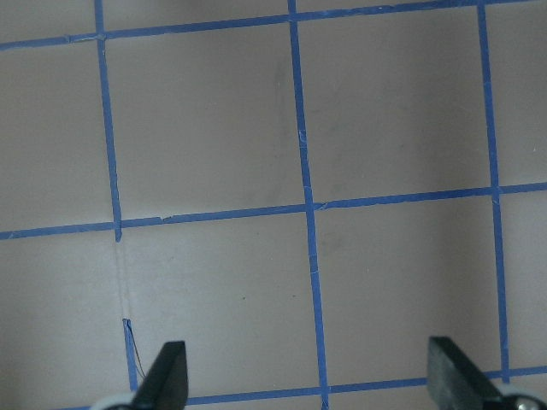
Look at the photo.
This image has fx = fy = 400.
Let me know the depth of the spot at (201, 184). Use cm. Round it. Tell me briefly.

Estimated at 51 cm.

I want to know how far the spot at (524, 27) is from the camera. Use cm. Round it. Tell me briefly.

About 50 cm from the camera.

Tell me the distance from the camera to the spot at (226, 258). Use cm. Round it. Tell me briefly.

It's about 51 cm away.

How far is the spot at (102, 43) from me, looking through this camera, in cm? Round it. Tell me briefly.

50 cm or so.

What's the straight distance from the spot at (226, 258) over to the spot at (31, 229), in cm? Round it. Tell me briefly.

Estimated: 25 cm.

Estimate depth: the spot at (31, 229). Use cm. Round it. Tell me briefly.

51 cm or so.

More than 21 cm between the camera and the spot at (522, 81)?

Yes.

